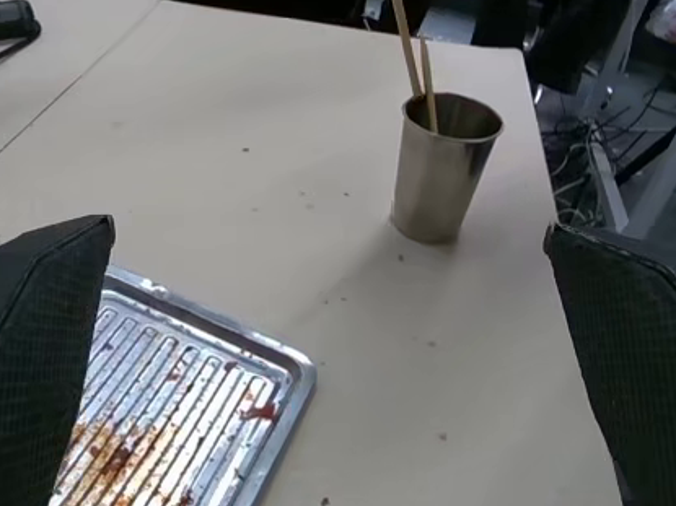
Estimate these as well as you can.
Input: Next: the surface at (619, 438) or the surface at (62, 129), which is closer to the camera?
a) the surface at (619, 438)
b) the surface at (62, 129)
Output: a
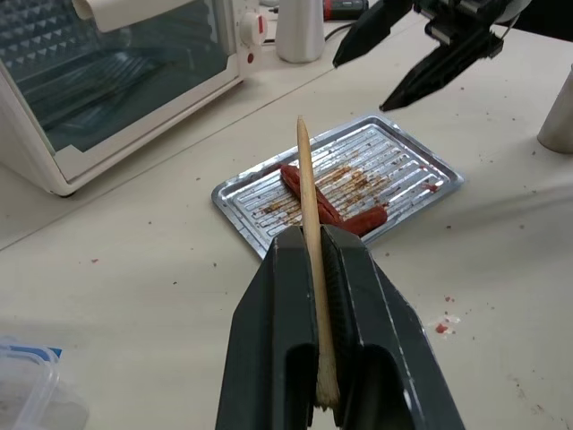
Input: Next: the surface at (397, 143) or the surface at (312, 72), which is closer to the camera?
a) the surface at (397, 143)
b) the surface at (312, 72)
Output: a
